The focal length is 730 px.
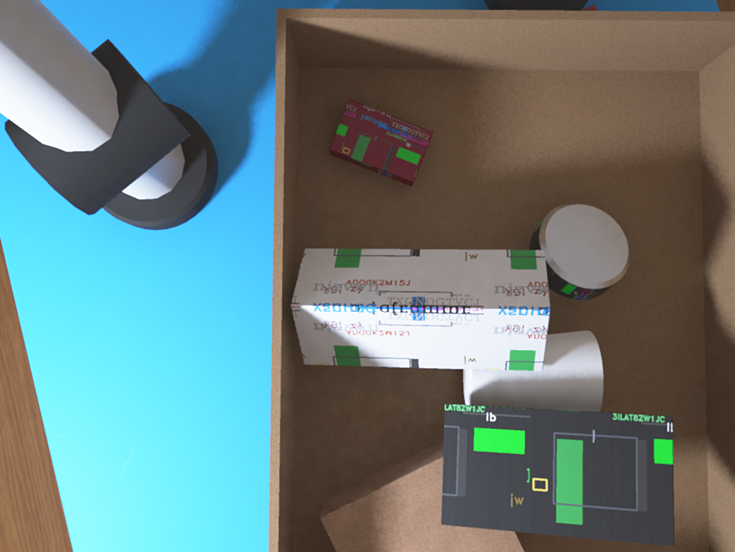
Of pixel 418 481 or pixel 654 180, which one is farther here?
pixel 654 180

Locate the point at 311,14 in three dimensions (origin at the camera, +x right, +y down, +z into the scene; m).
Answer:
(-0.045, -0.210, 0.584)

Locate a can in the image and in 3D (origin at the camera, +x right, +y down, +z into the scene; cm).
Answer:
(581, 250), at (18.8, -2.2, 64.0)

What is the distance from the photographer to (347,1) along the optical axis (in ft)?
2.324

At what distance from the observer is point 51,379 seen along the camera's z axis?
686 millimetres

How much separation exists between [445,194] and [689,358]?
10.86 inches

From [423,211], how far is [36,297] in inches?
14.80

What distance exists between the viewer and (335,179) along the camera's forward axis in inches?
27.34

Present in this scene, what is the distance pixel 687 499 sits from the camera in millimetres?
676

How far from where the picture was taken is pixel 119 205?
0.661 metres

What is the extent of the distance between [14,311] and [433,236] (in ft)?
3.450

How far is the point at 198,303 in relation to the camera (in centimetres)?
69.1

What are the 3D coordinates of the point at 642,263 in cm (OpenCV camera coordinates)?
(26.1, -1.2, 69.0)

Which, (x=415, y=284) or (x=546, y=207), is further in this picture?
(x=546, y=207)

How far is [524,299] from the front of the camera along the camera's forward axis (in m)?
0.563

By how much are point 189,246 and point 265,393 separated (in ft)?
0.515

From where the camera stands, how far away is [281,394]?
22.43 inches
